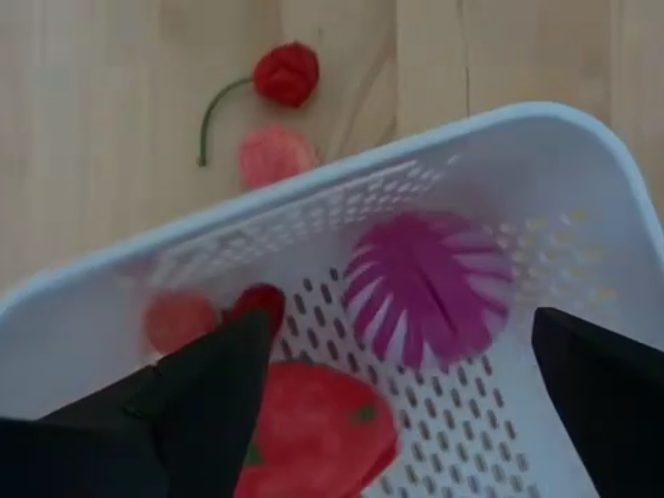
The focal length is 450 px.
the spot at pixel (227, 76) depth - 18.1cm
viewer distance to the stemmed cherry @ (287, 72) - 16.6cm
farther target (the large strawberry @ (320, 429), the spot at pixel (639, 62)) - the spot at pixel (639, 62)
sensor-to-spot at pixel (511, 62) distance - 18.5cm
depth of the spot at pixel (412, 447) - 17.6cm
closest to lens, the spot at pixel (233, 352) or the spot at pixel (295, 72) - the spot at pixel (233, 352)
